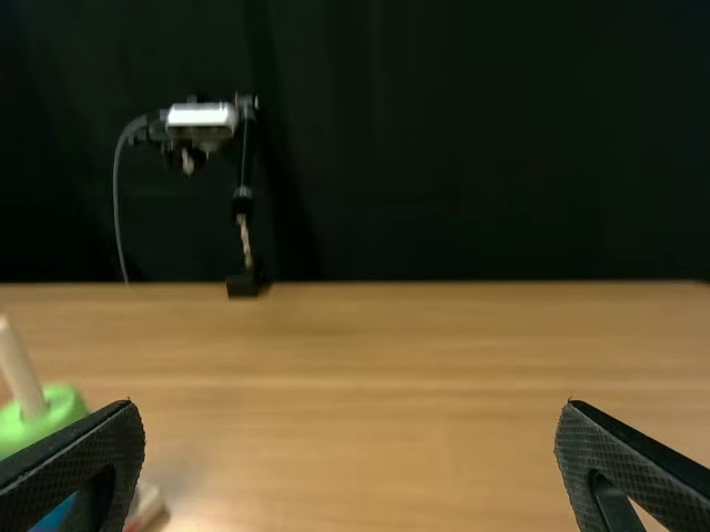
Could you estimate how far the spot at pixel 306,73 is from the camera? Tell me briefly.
27.3 inches or so.

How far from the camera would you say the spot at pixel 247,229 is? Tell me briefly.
It's roughly 26.5 inches from the lens.

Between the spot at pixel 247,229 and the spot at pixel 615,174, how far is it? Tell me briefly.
It's about 23.4 inches.

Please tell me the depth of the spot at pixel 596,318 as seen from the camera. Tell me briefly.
It's about 22.2 inches away.

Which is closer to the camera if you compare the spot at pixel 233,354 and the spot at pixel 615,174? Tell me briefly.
The spot at pixel 233,354.

